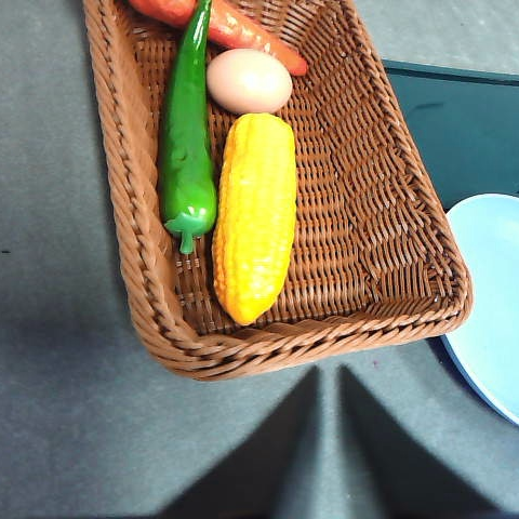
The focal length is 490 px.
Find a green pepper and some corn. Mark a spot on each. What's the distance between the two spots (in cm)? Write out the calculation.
Green pepper: at (186, 140), depth ≈ 29.6 cm
Corn: at (254, 217), depth ≈ 27.7 cm
Difference across the image ≈ 6.5 cm
Depth difference = 29.6 - 27.7 = 1.9 cm
Straight-line distance = √(difference across the image² + depth difference²) = √(6.5² + 1.9²) = 6.8 cm
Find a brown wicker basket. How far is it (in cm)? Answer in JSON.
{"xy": [301, 340], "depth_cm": 24.0}
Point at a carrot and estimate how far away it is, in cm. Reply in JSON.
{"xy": [245, 32], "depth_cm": 35.4}
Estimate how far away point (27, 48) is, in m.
0.330
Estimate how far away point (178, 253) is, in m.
0.293
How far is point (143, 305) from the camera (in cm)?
21.7
